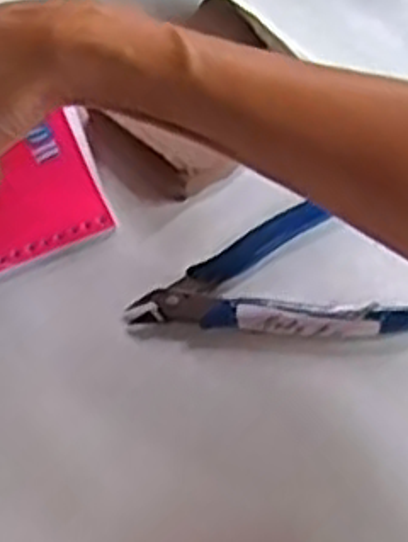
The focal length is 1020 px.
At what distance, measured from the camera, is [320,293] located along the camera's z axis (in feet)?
1.391

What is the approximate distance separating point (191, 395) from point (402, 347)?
87mm

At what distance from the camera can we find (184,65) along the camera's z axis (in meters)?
0.333

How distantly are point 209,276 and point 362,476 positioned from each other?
10.0 centimetres

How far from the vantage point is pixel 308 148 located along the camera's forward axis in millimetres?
328

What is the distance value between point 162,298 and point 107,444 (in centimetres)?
6.2

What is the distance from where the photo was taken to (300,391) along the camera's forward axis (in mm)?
403

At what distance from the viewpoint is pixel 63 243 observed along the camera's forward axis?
17.12 inches

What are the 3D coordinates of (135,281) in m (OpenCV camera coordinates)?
(-0.029, 0.004, 0.429)

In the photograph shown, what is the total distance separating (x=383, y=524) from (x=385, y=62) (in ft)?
0.726

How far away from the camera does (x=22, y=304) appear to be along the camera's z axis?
16.63 inches

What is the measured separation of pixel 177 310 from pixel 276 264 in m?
0.045

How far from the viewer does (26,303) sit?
0.423m

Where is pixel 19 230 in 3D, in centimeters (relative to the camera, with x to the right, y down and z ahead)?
(-7.8, -1.7, 43.3)

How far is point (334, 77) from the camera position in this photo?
32.7 centimetres

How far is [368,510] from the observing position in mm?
383

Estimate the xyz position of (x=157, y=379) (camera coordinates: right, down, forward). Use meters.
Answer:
(-0.018, 0.042, 0.409)
